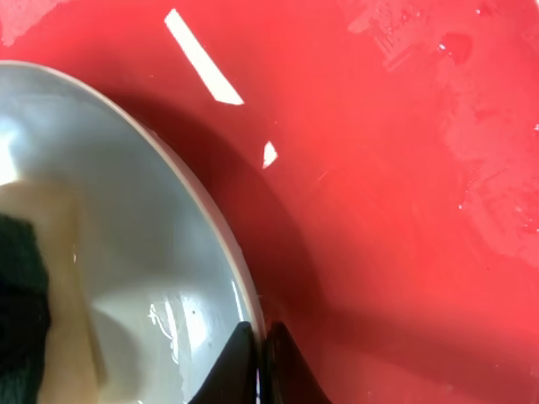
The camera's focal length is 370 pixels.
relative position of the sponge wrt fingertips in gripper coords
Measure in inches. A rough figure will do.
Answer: Left by 3 in, up by 1 in, forward by 1 in.
